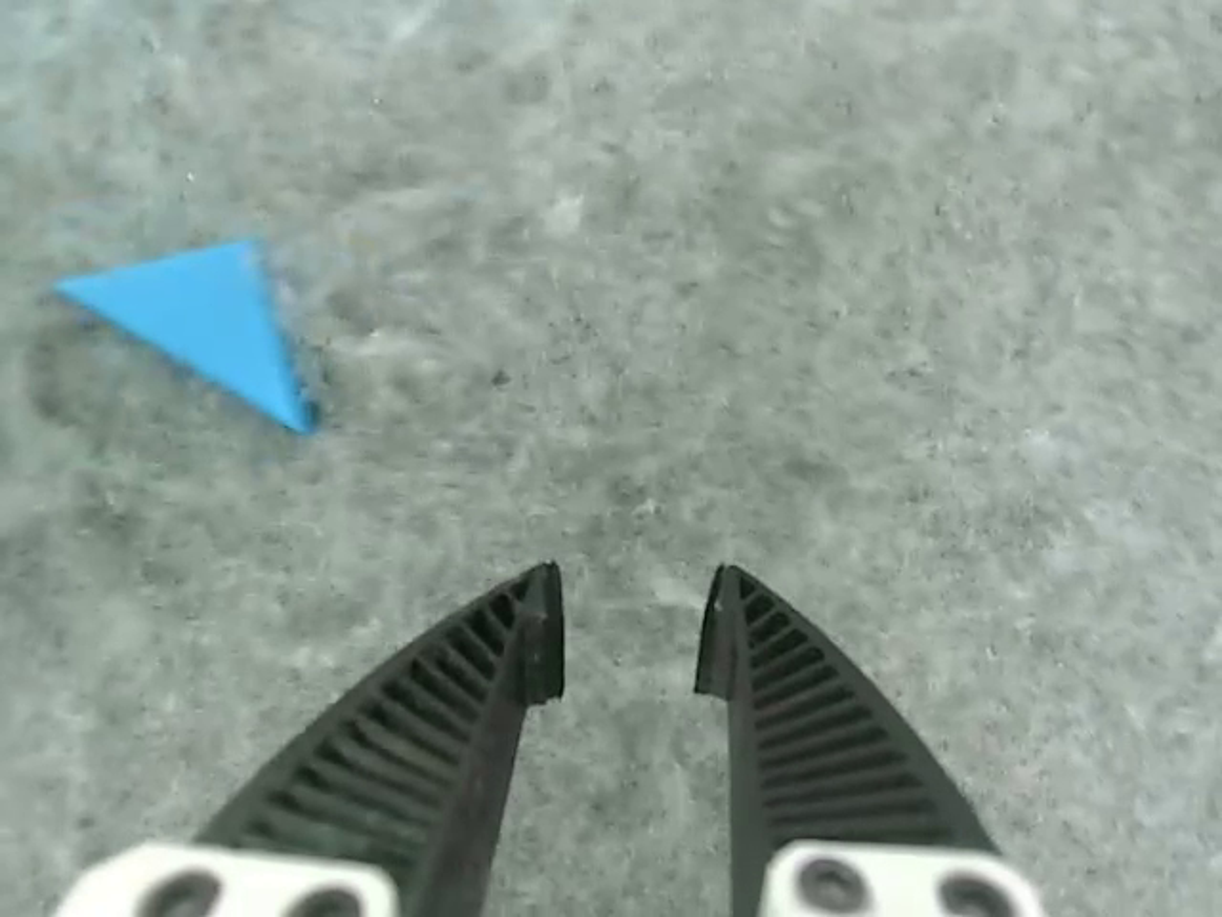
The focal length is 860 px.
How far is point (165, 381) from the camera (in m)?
0.151
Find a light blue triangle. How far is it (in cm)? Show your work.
Pixel: (201, 325)
Edges: (181, 361), (251, 243)
Size in pixels = sqrt((251 - 181)^2 + (361 - 243)^2) = 137 px
Actual size ≈ 2.3 cm
Distance from the camera = focal length * actual size / size in pixels = 860 * 2.3 / 137 = 14.4 cm
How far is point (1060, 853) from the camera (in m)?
0.177
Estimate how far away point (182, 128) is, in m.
0.156
